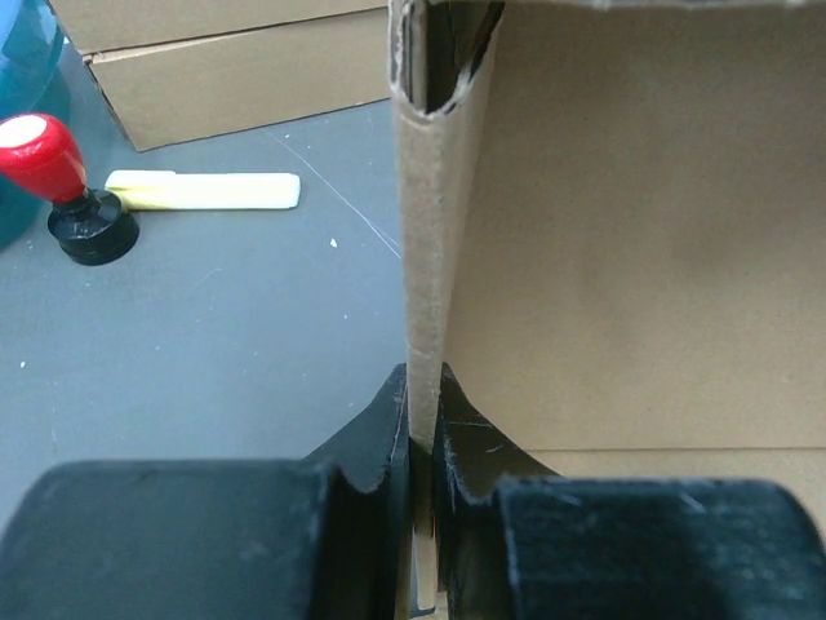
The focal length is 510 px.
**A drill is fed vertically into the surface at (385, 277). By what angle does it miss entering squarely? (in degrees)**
0

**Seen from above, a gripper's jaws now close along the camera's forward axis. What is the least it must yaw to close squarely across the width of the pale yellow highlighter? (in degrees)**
0

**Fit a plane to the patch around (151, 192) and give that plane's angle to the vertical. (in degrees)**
48

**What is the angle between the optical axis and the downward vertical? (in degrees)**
34

